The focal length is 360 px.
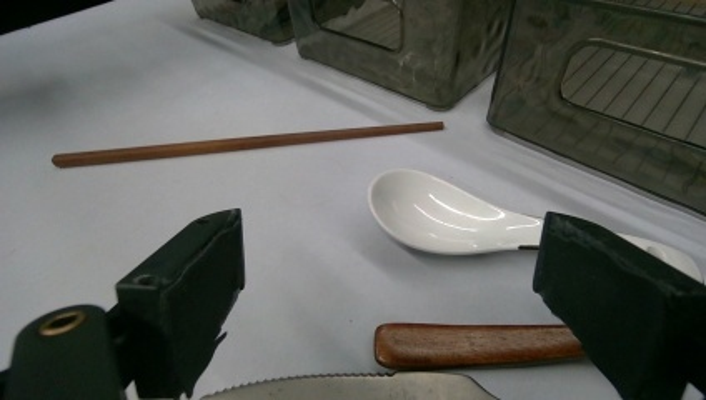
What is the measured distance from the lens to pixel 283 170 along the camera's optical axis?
0.692 ft

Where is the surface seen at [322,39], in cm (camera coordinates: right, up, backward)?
(-2.3, 12.0, -27.0)

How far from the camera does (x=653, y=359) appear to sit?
60mm

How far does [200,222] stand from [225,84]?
23.8 centimetres

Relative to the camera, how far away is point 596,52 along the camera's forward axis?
0.843ft

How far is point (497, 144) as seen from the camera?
0.206m

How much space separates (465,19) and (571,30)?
0.197 ft

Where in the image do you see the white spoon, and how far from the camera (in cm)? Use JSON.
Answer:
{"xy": [442, 215], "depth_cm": 16.6}

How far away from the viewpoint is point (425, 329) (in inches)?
5.26

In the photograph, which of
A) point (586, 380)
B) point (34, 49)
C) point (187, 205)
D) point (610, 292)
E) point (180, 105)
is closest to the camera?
point (610, 292)

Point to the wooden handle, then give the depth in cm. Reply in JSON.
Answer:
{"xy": [475, 344], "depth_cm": 12.8}

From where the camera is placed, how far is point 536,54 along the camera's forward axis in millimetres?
169

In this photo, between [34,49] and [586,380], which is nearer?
[586,380]

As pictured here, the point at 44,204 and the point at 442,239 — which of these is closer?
the point at 442,239

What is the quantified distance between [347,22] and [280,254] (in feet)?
0.823

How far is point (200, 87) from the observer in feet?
0.952

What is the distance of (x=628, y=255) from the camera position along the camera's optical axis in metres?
0.068

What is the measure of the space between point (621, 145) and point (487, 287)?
95 mm

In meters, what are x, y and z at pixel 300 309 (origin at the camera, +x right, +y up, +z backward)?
(-0.022, -0.045, -0.151)
